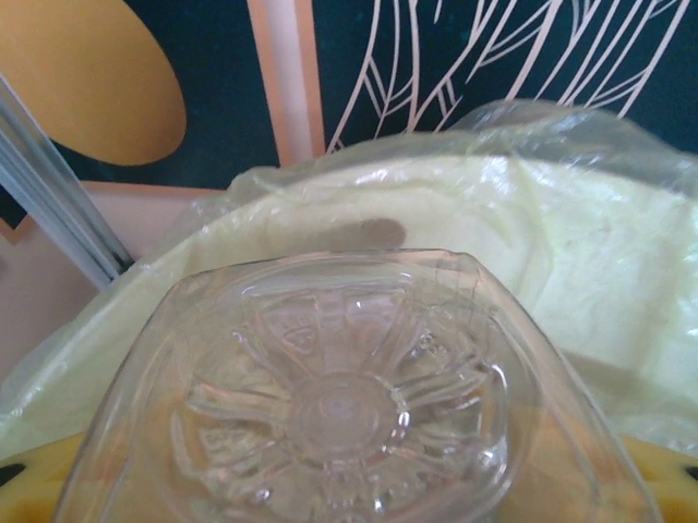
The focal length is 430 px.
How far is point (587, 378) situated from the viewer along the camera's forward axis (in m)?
0.217

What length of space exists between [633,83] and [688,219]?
18.7 cm

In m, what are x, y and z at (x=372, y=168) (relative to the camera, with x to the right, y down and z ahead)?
(0.009, -0.034, 0.152)

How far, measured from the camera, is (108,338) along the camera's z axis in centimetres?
12.5

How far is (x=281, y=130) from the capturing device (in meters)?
0.350

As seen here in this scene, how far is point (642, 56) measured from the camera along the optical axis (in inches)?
10.44

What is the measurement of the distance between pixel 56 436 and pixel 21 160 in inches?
14.26

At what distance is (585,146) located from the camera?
0.151 meters

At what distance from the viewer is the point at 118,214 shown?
467 millimetres

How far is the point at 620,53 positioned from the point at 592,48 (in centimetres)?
1.8

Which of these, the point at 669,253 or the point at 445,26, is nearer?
the point at 669,253

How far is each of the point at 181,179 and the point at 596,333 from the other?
0.365 metres

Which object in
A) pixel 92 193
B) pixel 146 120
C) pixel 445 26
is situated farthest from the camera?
pixel 92 193

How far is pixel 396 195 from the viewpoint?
16.4 cm

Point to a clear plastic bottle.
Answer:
(344, 403)

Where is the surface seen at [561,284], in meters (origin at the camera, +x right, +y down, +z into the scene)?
(0.096, 0.009, 0.192)

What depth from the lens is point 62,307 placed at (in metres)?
0.456

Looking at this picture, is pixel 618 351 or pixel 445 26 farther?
pixel 445 26
